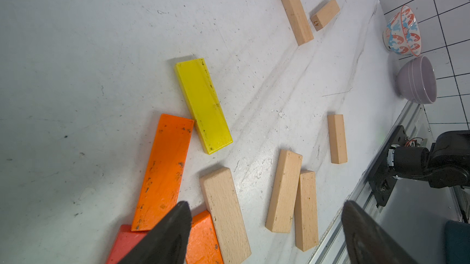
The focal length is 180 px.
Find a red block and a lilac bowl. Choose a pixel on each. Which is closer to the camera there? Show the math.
Red block: pixel (124, 244), depth ≈ 13.8 cm
Lilac bowl: pixel (418, 80), depth ≈ 43.3 cm
Depths: 13.8 < 43.3
Answer: red block
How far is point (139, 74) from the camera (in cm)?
16.8
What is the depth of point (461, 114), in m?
0.54
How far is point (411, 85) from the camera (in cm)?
44.6
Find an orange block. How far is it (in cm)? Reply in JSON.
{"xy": [164, 173], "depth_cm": 15.8}
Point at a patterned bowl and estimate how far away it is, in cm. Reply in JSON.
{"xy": [402, 31], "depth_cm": 42.2}
